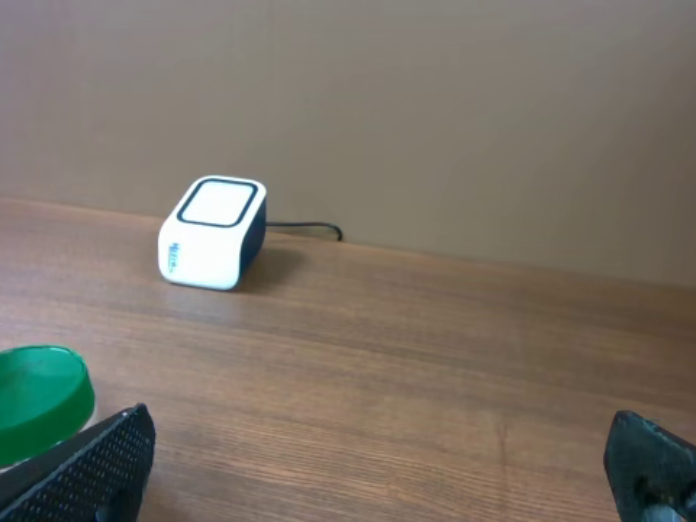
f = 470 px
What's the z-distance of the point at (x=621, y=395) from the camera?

around 384 mm

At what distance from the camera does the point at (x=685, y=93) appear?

around 489 mm

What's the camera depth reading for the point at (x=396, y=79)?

around 543 mm

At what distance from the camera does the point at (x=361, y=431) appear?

around 337 mm

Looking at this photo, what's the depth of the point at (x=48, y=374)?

around 254 mm

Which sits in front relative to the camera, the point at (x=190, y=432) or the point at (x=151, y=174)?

the point at (x=190, y=432)

